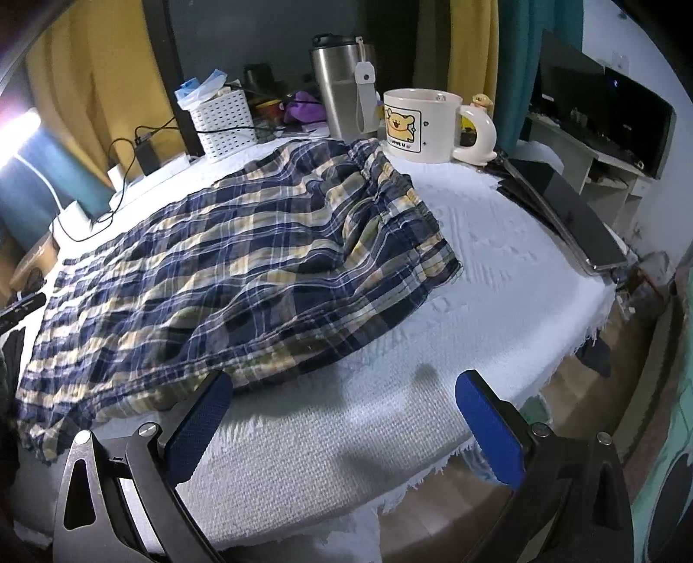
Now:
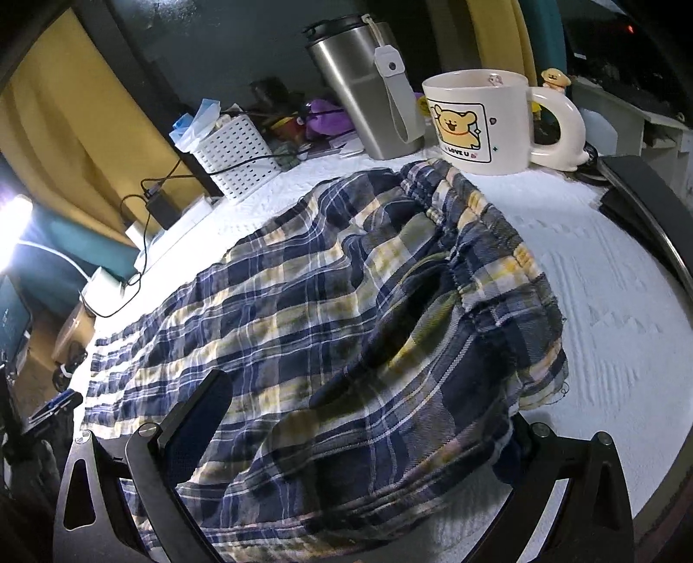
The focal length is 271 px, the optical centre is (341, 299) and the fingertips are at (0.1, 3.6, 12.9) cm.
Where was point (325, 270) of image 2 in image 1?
[293, 197]
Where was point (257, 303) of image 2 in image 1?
[238, 210]
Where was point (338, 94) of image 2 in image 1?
[321, 89]
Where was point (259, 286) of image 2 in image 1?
[241, 202]
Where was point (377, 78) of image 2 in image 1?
[353, 83]
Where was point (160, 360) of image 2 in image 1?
[141, 256]
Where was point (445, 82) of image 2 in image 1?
[401, 94]
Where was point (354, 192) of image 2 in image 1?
[317, 153]
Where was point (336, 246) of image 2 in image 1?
[301, 185]
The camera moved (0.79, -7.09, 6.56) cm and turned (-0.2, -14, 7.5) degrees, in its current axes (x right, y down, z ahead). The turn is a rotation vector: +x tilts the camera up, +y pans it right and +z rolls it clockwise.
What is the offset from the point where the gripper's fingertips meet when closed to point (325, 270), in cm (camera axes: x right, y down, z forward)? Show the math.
Match in image 1: (293, 197)
Lens distortion: too large to triangulate
Depth ≈ 15.4 cm
Right of the camera = (x - centre x) * depth / focal length = (325 - 341) * 15.4 / 271 = -0.9 cm
Down from the camera = (y - centre y) * depth / focal length = (270 - 299) * 15.4 / 271 = -1.6 cm
Offset = (right, down, depth) - fingertips = (-0.9, -1.6, 15.4) - (0.1, 3.6, 12.9) = (-1.0, -5.2, 2.5) cm
Would closing now pinch that exact spot? no
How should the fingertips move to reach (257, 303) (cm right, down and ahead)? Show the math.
Match in image 1: (238, 210)
Lens distortion: too large to triangulate
Depth ≈ 16.3 cm
Right of the camera ≈ -5.2 cm
Down from the camera ≈ 0.3 cm
Offset = (right, down, depth) - fingertips = (-5.2, 0.3, 16.3) - (0.1, 3.6, 12.9) = (-5.3, -3.3, 3.4) cm
Would closing now pinch that exact spot? no
